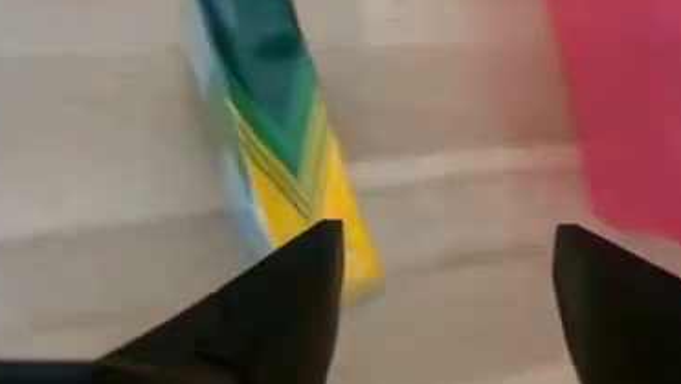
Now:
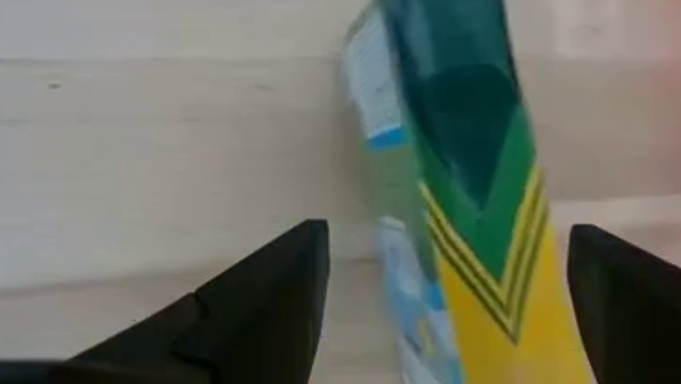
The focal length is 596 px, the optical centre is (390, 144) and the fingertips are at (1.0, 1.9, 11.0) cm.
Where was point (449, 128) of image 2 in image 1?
[251, 70]
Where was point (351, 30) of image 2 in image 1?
[182, 14]
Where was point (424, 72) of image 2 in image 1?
[230, 29]
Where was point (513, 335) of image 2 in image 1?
[308, 218]
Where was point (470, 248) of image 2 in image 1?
[274, 156]
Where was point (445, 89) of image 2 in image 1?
[247, 41]
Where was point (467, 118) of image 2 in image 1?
[264, 61]
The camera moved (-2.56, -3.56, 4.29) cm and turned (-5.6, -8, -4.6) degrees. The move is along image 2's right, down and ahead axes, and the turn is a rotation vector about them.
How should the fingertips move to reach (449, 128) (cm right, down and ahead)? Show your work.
Same point in image 1: (251, 70)
Lens distortion: small
Without the rotation = (251, 70) rotated by (5.6, 8, 4.6) degrees = (343, 5)
Shift in y = 5 - 128 = -123 px
Pixels from centre = 5 - 144 = -139 px
Depth = (focal length * move down - pixels from centre * move ahead) / shift = (596 * (-3.56) - (-139) * 4.29) / (-123) = (-2121.76 - (-596.31)) / (-123) = -1525.45 / (-123) = 12.4 cm
Right of the camera = (x - centre x) * depth / focal length = (449 - 390) * 12.4 / 596 = 1.2 cm
Down from the camera = (y - centre y) * depth / focal length = (128 - 144) * 12.4 / 596 = -0.3 cm
From the fingertips = (right, down, depth) - fingertips = (1.2, -0.3, 12.4) - (1.0, 1.9, 11.0) = (0.2, -2.2, 1.4) cm
Between the fingers? no
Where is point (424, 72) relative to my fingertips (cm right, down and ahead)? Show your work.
Same point in image 1: (230, 29)
Lens distortion: small
Without the rotation = (230, 29) rotated by (5.6, 8, 4.6) degrees = (326, -38)
Shift in y = -38 - 72 = -110 px
Pixels from centre = -38 - 144 = -182 px
Depth = (focal length * move down - pixels from centre * move ahead) / shift = (596 * (-3.56) - (-182) * 4.29) / (-110) = (-2121.76 - (-780.78)) / (-110) = -1340.98 / (-110) = 12.2 cm
Right of the camera = (x - centre x) * depth / focal length = (424 - 390) * 12.2 / 596 = 0.7 cm
Down from the camera = (y - centre y) * depth / focal length = (72 - 144) * 12.2 / 596 = -1.5 cm
From the fingertips = (right, down, depth) - fingertips = (0.7, -1.5, 12.2) - (1.0, 1.9, 11.0) = (-0.3, -3.4, 1.2) cm
Between the fingers? no
